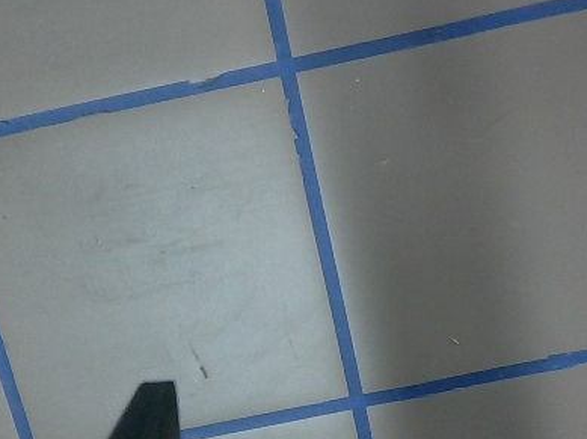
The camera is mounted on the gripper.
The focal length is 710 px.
Let me know the depth of the spot at pixel <71, 320>. (Unit: millimetres) ~499 millimeters.
Tell me the distance between the camera and the spot at pixel <540, 3>. (Unit: millimetres) ~437 millimeters.
If I'm looking through this camera, how far away is the spot at pixel <77, 113> in millimetres? ~471 millimeters.
the depth at the spot at pixel <58, 246> in millimetres? ~489 millimeters.
